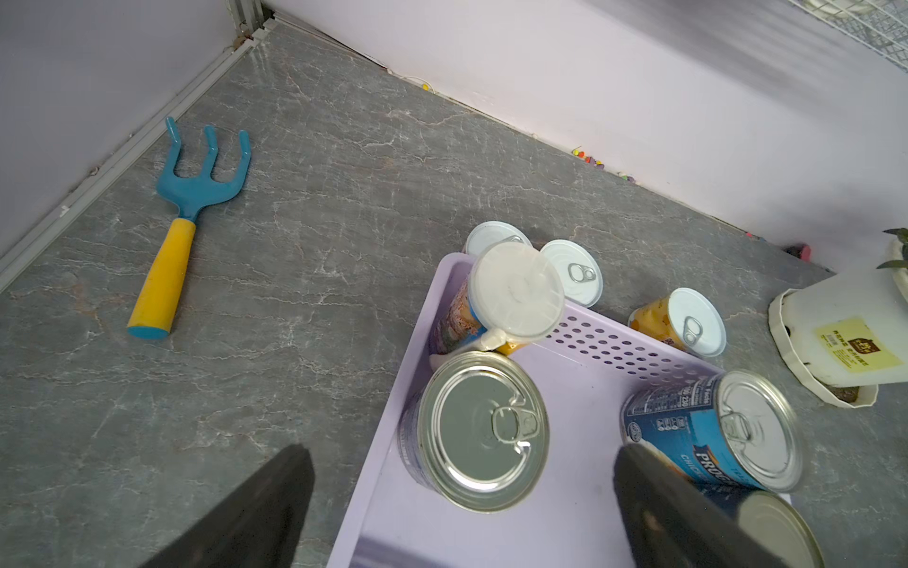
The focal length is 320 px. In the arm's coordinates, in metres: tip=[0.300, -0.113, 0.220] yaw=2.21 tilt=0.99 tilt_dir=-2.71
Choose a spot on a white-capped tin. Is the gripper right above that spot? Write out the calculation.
White-capped tin: at (516, 289)
Spot straight below the gripper: (387, 461)
Gap right in the picture ≈ 0.058 m
Gap up in the picture ≈ 0.090 m
Picture right, in the arm's axes = (cos(yaw), sin(yaw)) = (cos(2.21), sin(2.21)) = (-0.597, 0.803)
Picture up, in the arm's axes = (-sin(yaw), cos(yaw)) = (-0.803, -0.597)
Move = gap right × picture right + gap up × picture up = 0.058 × (-0.597, 0.803) + 0.090 × (-0.803, -0.597) = (-0.107, -0.007) m
New position = tip + move = (0.300, -0.113) + (-0.107, -0.007) = (0.193, -0.120) m
Length of the move = √((-0.107)² + (-0.007)²) = 0.107 m
Lined up (within 0.02 m)? 0.107 ≥ 0.02, so no
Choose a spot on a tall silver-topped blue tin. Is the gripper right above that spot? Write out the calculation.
Tall silver-topped blue tin: at (483, 427)
Spot straight below the gripper: (387, 461)
Gap right in the picture ≈ 0.042 m
Gap up in the picture ≈ 0.016 m
Picture right, in the arm's axes = (cos(yaw), sin(yaw)) = (cos(2.21), sin(2.21)) = (-0.597, 0.803)
Picture up, in the arm's axes = (-sin(yaw), cos(yaw)) = (-0.803, -0.597)
Move = gap right × picture right + gap up × picture up = 0.042 × (-0.597, 0.803) + 0.016 × (-0.803, -0.597) = (-0.038, 0.024) m
New position = tip + move = (0.300, -0.113) + (-0.038, 0.024) = (0.262, -0.089) m
Length of the move = √((-0.038)² + 0.024²) = 0.045 m
Lined up (within 0.02 m)? 0.045 ≥ 0.02, so no
